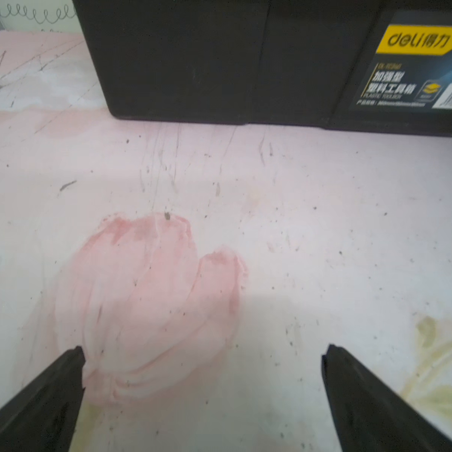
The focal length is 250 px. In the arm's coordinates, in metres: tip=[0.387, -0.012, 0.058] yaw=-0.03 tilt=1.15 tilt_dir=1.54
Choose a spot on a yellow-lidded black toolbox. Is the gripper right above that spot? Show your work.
Yellow-lidded black toolbox: pixel (239, 59)
Spot straight below the gripper: (205, 382)
Gap right in the image ≈ 0.026 m
Gap up in the image ≈ 0.183 m
Image right, in the arm's axes = (cos(yaw), sin(yaw)) = (cos(-0.03), sin(-0.03)) = (1.000, -0.030)
Image up, in the arm's axes = (-sin(yaw), cos(yaw)) = (0.030, 1.000)
Move = gap right · image right + gap up · image up = 0.026 · (1.000, -0.030) + 0.183 · (0.030, 1.000) = (0.031, 0.182) m
Goal = tip + move = (0.387, -0.012) + (0.031, 0.182) = (0.418, 0.170) m
Distance to move = √(0.031² + 0.182²) = 0.185 m
Lined up (within 0.02 m)? 0.185 ≥ 0.02, so no
